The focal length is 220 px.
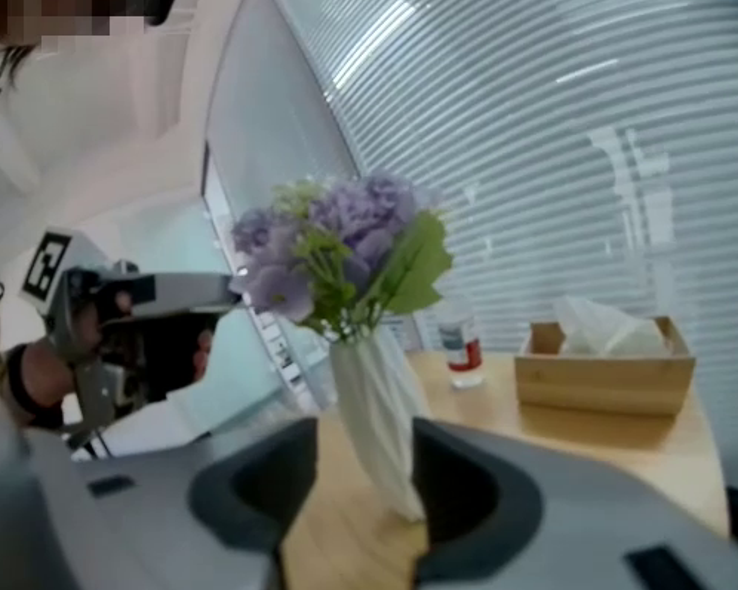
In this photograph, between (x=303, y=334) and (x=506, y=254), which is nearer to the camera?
(x=506, y=254)

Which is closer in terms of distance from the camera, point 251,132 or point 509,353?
point 509,353

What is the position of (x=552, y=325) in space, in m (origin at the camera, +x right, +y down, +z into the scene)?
(0.296, 0.043, 0.304)

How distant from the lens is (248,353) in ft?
6.768

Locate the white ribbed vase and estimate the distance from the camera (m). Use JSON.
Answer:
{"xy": [386, 452], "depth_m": 0.137}

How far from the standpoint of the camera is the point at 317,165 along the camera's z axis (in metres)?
0.621

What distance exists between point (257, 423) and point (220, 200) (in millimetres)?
2344

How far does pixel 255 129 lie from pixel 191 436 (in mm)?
2538

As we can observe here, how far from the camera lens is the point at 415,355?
56.6cm

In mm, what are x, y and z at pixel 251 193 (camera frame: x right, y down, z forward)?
(-589, -525, 1012)

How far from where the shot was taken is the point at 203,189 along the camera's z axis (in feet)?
5.976

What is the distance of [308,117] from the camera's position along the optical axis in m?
0.566

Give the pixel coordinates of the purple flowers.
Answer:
(356, 234)

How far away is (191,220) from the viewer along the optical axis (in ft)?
6.079

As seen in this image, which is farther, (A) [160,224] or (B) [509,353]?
(A) [160,224]

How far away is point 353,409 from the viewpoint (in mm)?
140

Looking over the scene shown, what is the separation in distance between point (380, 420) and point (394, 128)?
0.538 meters

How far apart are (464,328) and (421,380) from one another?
0.558 ft

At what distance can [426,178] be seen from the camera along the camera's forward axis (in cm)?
43.2
